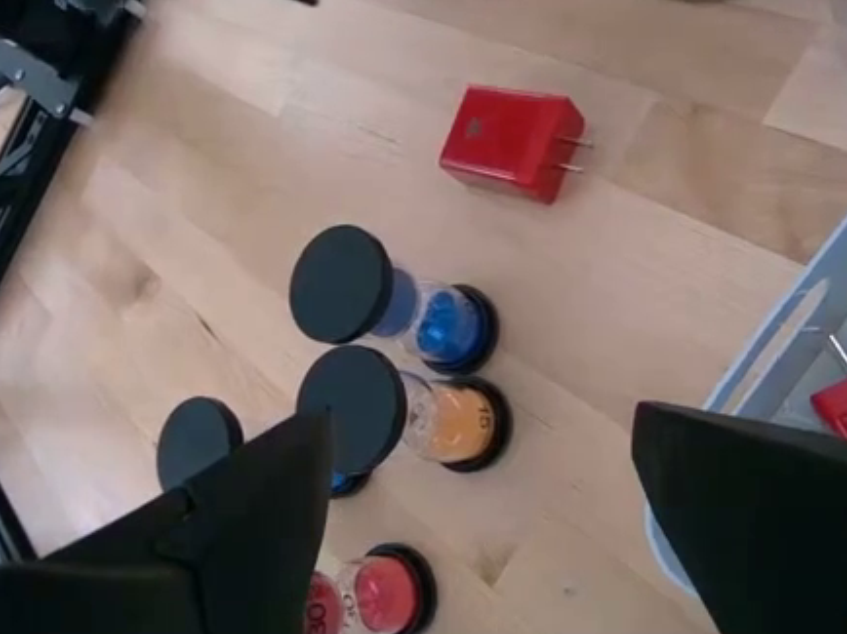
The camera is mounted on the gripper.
(1) 300 millimetres forward along the gripper axis — would that still leave it short of the red block located at <516, 133>? (yes/no)
Solution: No.
(2) Along the tool's up/down axis, how far is the red block located at <516, 133> from the gripper's pointing line?
Solution: 36 millimetres up.
(3) Is the red block located at <516, 133> to the gripper's left or to its right?
Solution: Right.
